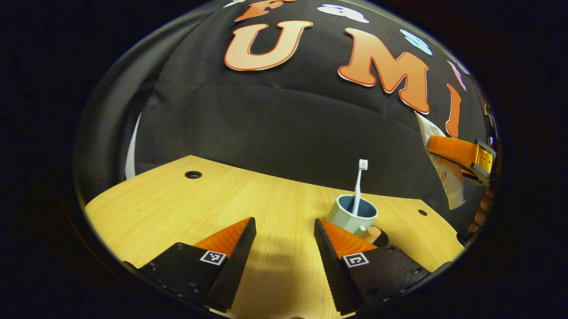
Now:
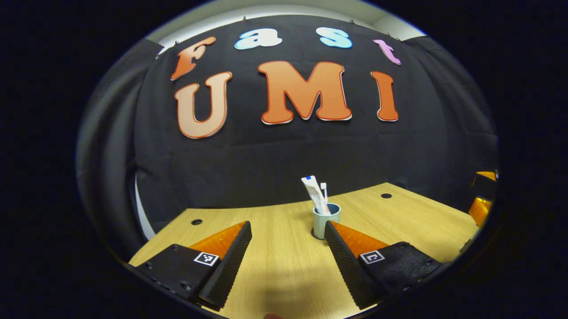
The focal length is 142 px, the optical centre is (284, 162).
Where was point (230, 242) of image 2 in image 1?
on the gripper
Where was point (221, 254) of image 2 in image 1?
on the gripper
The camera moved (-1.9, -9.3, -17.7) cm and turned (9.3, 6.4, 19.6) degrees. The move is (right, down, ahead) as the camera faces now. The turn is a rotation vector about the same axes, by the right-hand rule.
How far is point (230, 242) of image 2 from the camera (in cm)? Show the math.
In image 1: it moves with the camera, so can't triangulate
Depth ≈ 9.8 cm
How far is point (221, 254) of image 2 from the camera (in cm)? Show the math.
In image 1: it moves with the camera, so can't triangulate
Depth ≈ 7.7 cm
